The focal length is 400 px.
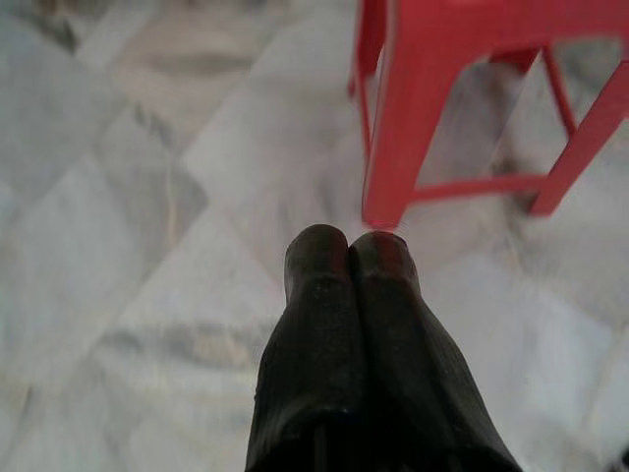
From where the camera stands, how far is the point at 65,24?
996mm

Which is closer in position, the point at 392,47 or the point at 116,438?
the point at 392,47

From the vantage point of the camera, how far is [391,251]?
0.084 m

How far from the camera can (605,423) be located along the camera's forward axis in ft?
1.960

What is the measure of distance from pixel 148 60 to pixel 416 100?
2.479 ft

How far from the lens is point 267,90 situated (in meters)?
0.861

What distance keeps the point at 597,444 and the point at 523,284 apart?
250mm

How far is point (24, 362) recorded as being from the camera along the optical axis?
0.736 meters

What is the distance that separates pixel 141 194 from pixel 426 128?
2.000 ft

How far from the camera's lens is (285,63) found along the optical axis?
876 mm

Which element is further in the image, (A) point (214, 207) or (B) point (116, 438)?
(A) point (214, 207)

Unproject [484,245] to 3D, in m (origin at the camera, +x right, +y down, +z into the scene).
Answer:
(0.288, 0.021, 0.702)

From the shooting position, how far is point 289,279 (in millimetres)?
83

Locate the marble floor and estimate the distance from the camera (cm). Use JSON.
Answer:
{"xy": [147, 198], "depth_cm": 81.7}

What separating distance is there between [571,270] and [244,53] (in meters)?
0.786

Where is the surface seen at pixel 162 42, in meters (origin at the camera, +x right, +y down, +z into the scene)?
(-0.368, -0.446, 0.934)

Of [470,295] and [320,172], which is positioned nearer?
[470,295]

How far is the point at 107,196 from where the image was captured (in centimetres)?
83.0
